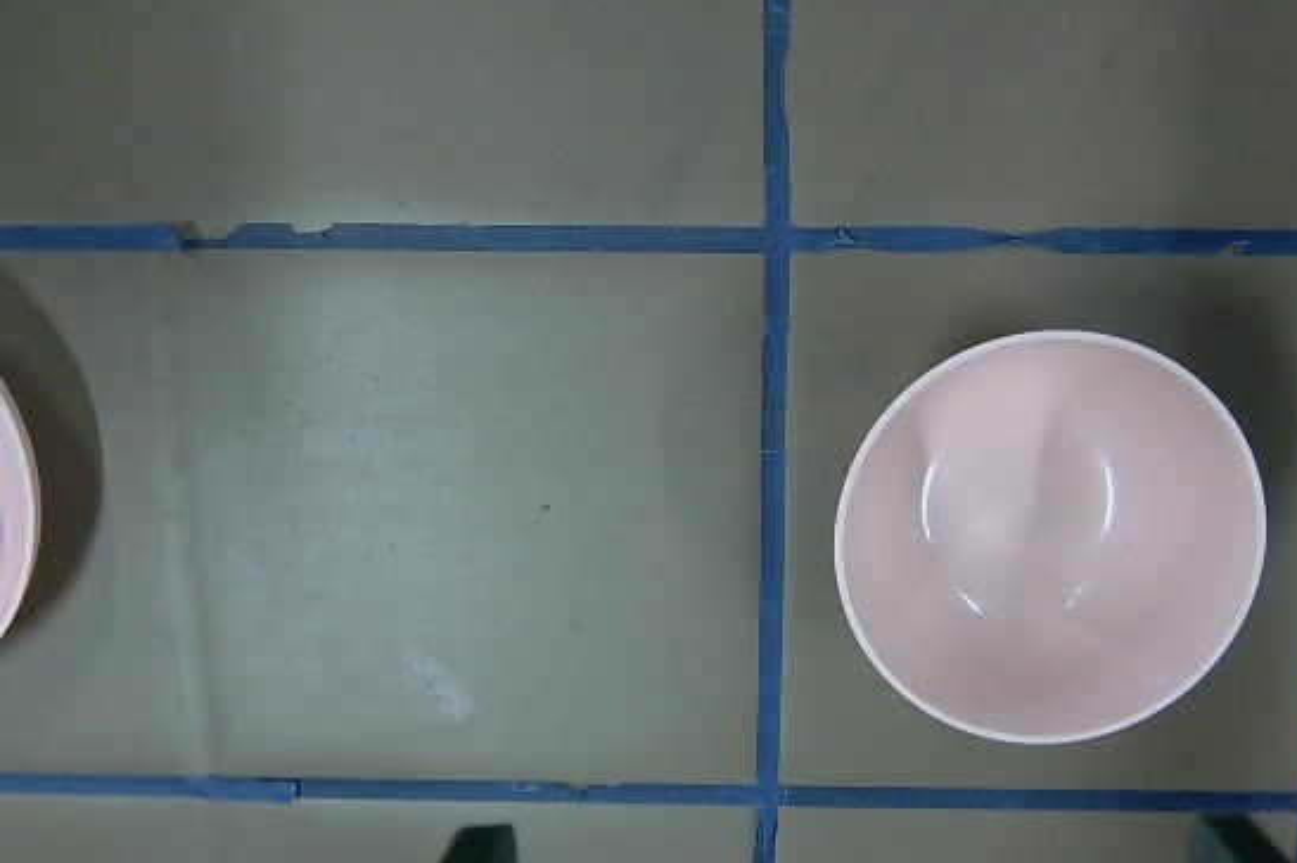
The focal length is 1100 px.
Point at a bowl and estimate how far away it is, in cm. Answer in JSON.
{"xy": [1051, 532], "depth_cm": 44.7}
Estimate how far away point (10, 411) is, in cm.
41.9
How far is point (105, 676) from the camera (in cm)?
47.1
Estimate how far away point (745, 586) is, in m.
0.459
